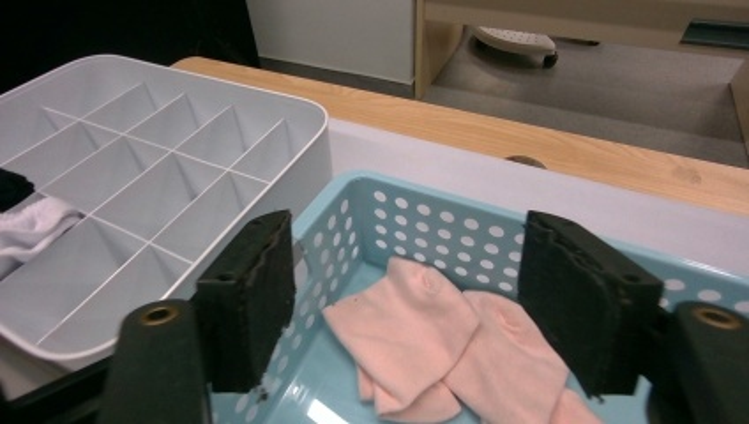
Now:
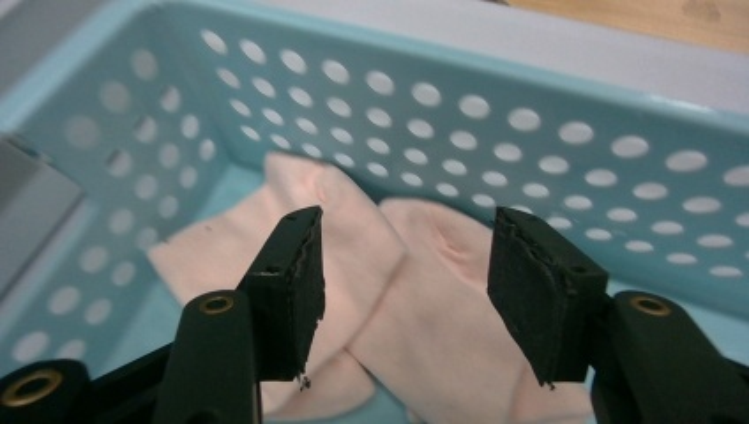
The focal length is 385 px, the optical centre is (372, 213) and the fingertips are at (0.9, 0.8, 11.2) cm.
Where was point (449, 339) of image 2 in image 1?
[509, 377]
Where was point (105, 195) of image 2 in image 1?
[316, 274]
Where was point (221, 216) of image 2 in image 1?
[361, 293]
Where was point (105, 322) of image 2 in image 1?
[297, 349]
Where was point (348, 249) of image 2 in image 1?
[445, 318]
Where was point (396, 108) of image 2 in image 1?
[478, 237]
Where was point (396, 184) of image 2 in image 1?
[472, 281]
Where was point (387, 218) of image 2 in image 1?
[468, 300]
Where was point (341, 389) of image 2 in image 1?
[440, 405]
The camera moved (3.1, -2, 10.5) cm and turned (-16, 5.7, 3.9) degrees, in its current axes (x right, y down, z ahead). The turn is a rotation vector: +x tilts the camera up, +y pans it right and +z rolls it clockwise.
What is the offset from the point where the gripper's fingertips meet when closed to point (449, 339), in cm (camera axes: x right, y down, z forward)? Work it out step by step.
Match in image 1: (509, 377)
Lens distortion: small
Without the rotation = (509, 377) rotated by (16, -5.7, -3.9) degrees = (465, 251)
Disparity in y = 251 - 339 = -88 px
Pixels from centre = 251 - 213 = 38 px
Depth = (focal length * move down - pixels from centre * move ahead) / disparity = (385 * (-2) - 38 * 10.5) / (-88) = (-770 - 399) / (-88) = -1169 / (-88) = 13.3 cm
Right of the camera = (x - centre x) * depth / focal length = (449 - 372) * 13.3 / 385 = 2.7 cm
Down from the camera = (y - centre y) * depth / focal length = (339 - 213) * 13.3 / 385 = 4.4 cm
From the fingertips = (right, down, depth) - fingertips = (2.7, 4.4, 13.3) - (0.9, 0.8, 11.2) = (1.8, 3.6, 2.1) cm
Between the fingers? no
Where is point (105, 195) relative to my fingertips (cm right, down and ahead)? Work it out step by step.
Match in image 1: (316, 274)
Lens distortion: small
Without the rotation = (316, 274) rotated by (16, -5.7, -3.9) degrees = (277, 171)
Disparity in x = 277 - 105 = 172 px
Pixels from centre = 277 - 372 = -95 px
Depth = (focal length * move right - pixels from centre * move ahead) / disparity = (385 * 3.1 - (-95) * 10.5) / 172 = (1193.5 - (-997.5)) / 172 = 2191 / 172 = 12.7 cm
Right of the camera = (x - centre x) * depth / focal length = (105 - 372) * 12.7 / 385 = -8.8 cm
Down from the camera = (y - centre y) * depth / focal length = (195 - 213) * 12.7 / 385 = -0.6 cm
From the fingertips = (right, down, depth) - fingertips = (-8.8, -0.6, 12.7) - (0.9, 0.8, 11.2) = (-9.7, -1.4, 1.5) cm
Between the fingers? no
